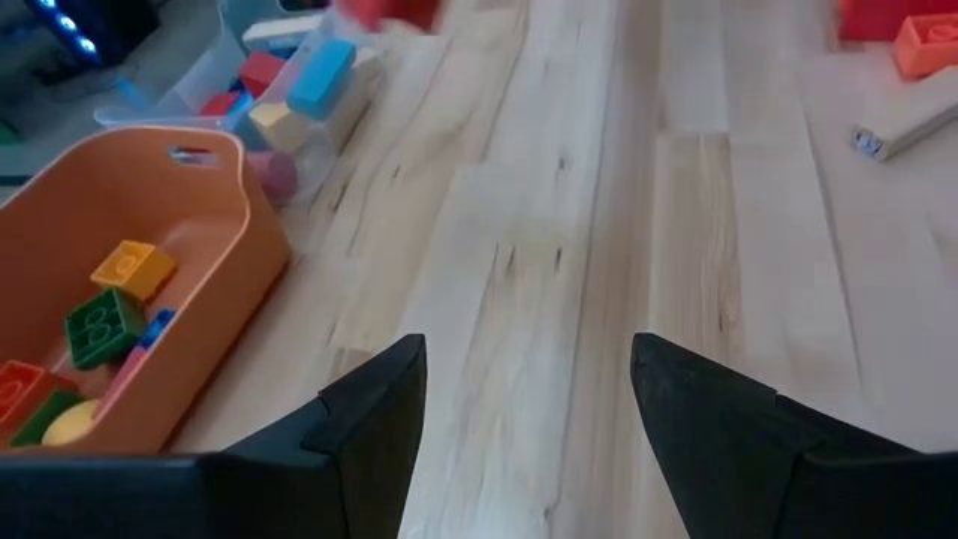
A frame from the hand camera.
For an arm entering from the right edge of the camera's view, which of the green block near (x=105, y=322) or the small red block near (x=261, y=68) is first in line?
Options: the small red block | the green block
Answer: the small red block
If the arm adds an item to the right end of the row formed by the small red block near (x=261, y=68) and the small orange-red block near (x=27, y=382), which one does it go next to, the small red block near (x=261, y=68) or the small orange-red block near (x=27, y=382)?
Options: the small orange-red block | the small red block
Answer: the small red block
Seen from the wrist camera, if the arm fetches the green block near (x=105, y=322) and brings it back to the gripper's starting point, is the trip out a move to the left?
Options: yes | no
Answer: yes
